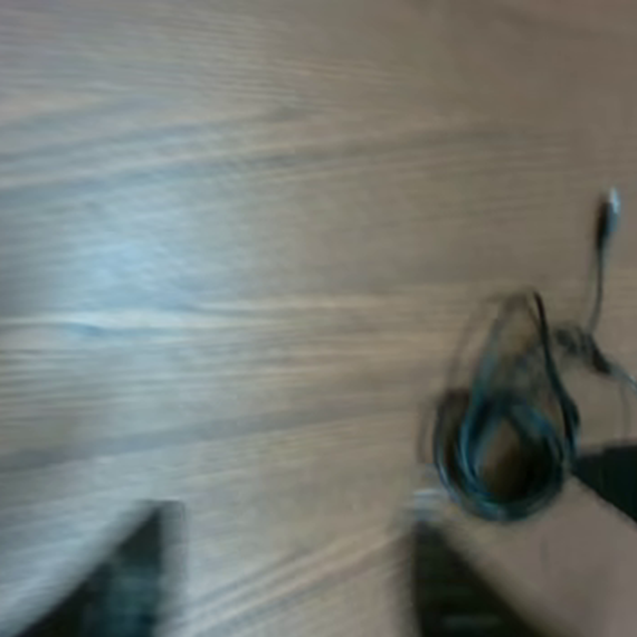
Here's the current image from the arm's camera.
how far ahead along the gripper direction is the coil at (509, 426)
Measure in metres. 0.306 m
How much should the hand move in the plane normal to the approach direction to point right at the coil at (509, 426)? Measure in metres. 0.165 m to the right / 0.198 m down
